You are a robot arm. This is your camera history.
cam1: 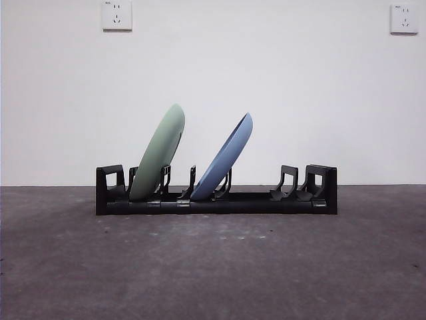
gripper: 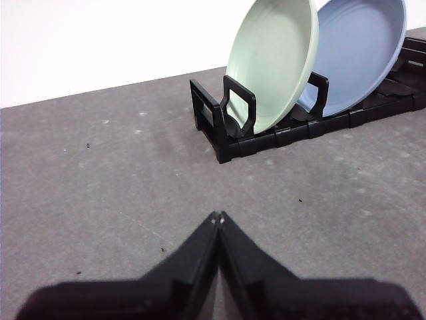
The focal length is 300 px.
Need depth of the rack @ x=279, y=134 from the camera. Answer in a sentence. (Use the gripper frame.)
Along the camera's viewing axis, the rack @ x=279, y=134 is 16 inches out.
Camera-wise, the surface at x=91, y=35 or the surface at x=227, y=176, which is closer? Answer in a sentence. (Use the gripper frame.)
In the depth comparison of the surface at x=91, y=35 and the surface at x=227, y=176, the closer one is the surface at x=227, y=176.
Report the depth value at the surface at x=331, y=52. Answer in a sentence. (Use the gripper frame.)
The distance from the camera to the surface at x=331, y=52 is 18 inches.
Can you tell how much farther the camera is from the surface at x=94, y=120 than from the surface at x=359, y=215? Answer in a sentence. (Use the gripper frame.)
Subtracting the depth of the surface at x=359, y=215 from that of the surface at x=94, y=120 gives 10 inches.
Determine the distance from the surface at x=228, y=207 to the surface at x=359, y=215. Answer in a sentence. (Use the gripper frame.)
The surface at x=359, y=215 lies at a distance from the surface at x=228, y=207 of about 5 inches.
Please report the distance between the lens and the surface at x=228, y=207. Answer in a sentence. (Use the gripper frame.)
The z-distance from the camera to the surface at x=228, y=207 is 12 inches.
